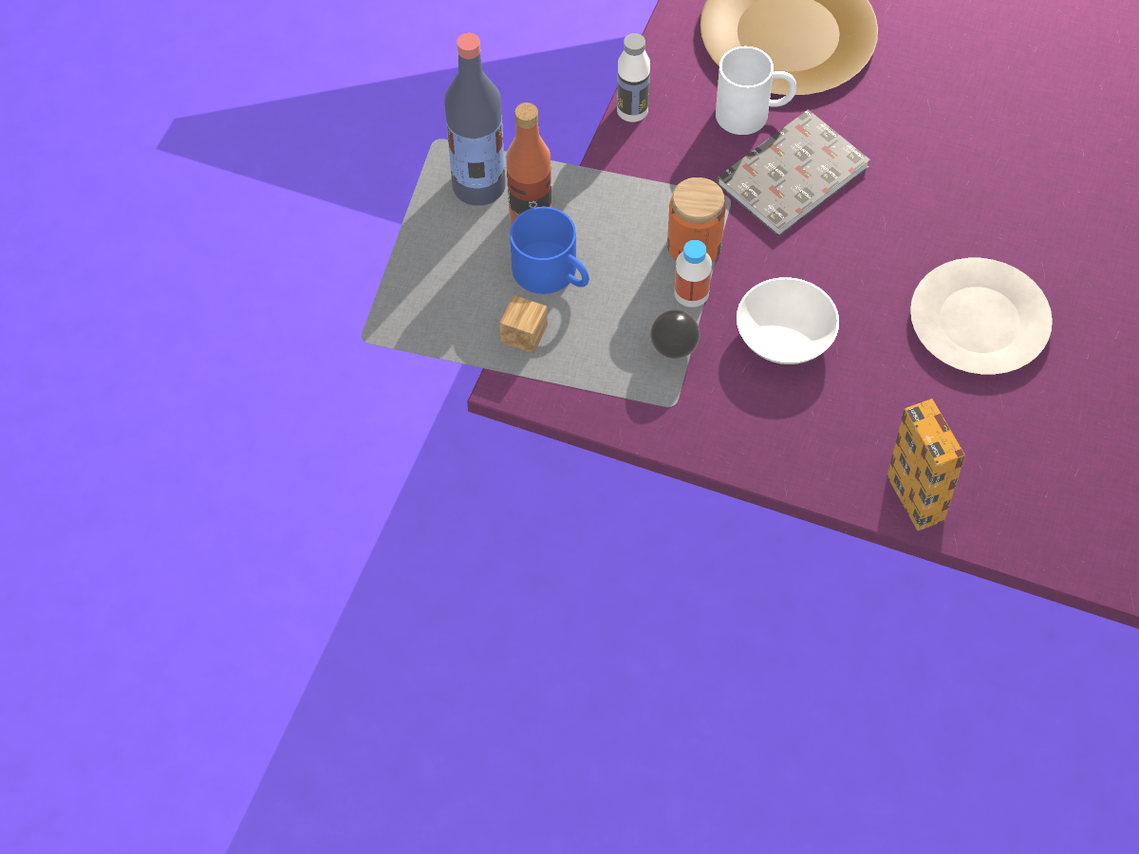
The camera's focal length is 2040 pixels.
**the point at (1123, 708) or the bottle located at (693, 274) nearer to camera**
the bottle located at (693, 274)

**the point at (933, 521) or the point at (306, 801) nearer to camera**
the point at (933, 521)

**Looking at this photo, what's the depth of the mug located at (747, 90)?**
2.87 m

